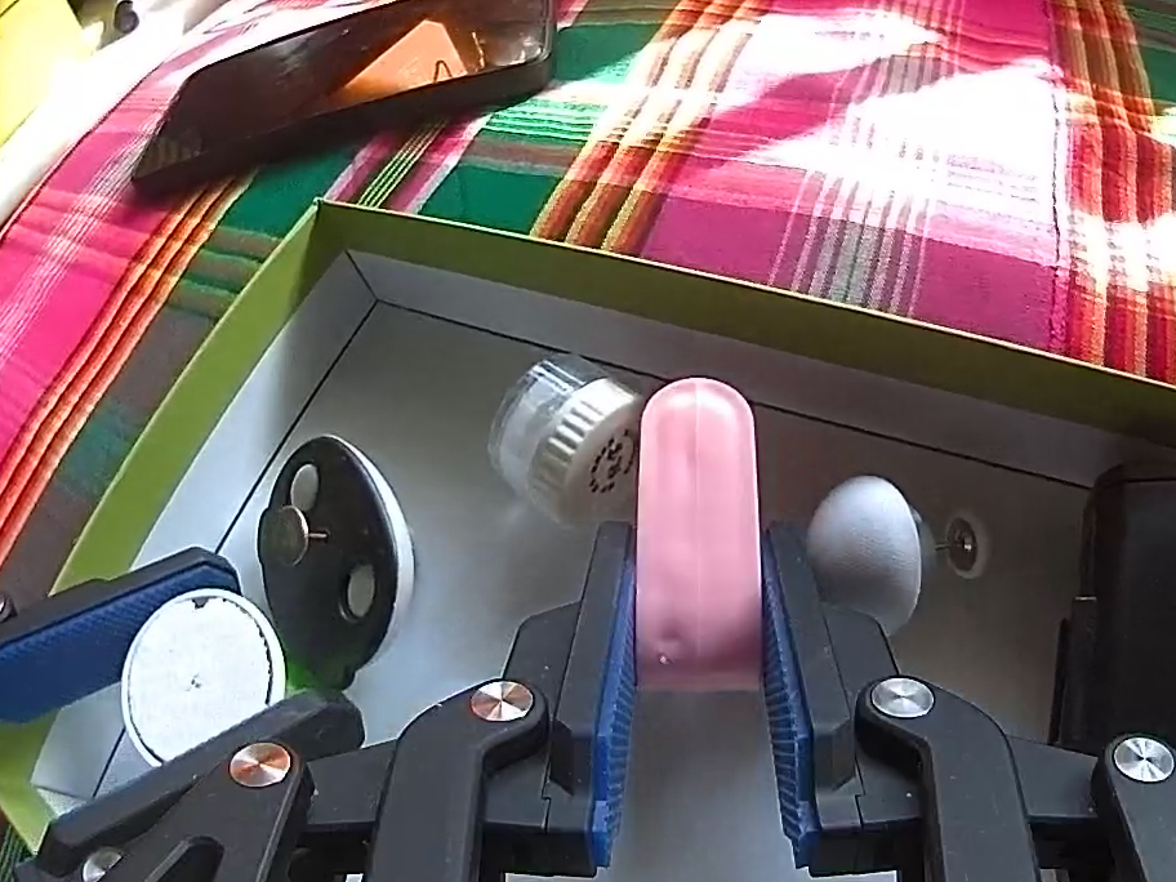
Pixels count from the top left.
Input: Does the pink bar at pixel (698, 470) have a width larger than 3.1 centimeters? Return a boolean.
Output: false
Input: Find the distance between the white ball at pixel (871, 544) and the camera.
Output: I'd estimate 11.6 centimeters.
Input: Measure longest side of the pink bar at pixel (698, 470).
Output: About 4.8 centimeters, I think.
